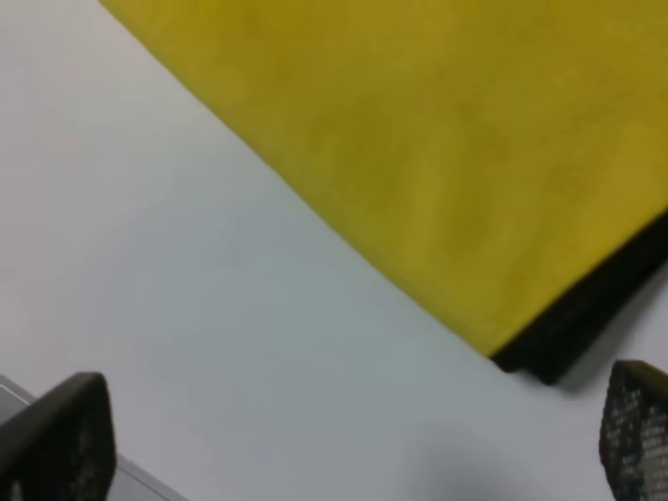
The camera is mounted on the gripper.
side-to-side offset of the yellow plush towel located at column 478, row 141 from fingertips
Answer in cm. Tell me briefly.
4.6 centimetres right, roughly.
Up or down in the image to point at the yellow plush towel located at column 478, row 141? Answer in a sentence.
Head up to aim at the yellow plush towel located at column 478, row 141.
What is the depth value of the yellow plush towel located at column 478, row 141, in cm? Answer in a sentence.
It's 21.4 centimetres away.
